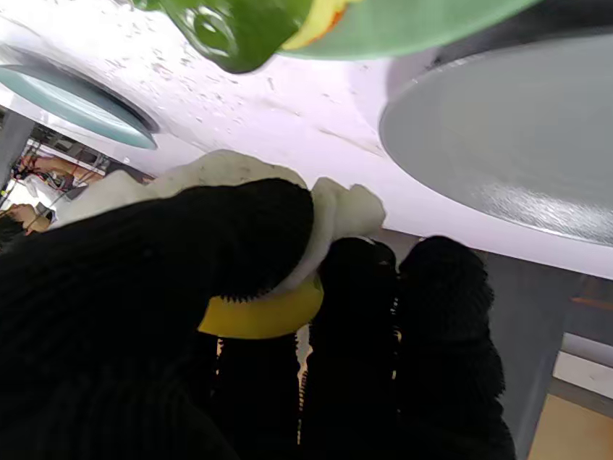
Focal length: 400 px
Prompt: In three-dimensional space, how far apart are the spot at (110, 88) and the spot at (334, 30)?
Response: Roughly 308 mm.

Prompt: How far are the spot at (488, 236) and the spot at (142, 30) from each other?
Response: Roughly 348 mm.

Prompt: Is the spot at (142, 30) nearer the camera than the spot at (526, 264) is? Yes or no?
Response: Yes.

